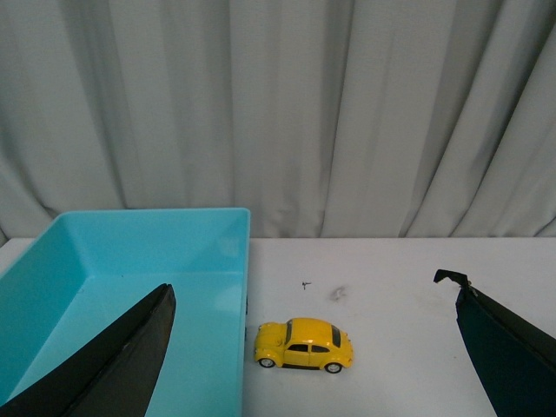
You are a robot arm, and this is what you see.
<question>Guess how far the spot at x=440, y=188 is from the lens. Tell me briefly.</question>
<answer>Depth: 51.6 centimeters.</answer>
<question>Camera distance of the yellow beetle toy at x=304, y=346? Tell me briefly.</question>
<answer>Its depth is about 35.1 centimeters.</answer>
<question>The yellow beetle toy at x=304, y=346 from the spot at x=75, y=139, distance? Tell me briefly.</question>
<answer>Around 38.0 centimeters, point to point.</answer>
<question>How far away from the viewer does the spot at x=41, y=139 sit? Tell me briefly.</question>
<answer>I'd say 45.1 centimeters.</answer>
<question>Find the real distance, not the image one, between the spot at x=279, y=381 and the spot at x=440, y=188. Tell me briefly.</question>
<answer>Estimated: 35.8 centimeters.</answer>
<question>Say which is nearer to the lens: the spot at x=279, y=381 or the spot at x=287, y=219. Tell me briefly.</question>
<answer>It's the spot at x=279, y=381.</answer>
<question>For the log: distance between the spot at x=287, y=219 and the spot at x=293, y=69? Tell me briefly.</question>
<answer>roughly 22.5 centimeters</answer>
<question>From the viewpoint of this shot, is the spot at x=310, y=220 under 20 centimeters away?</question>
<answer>no</answer>
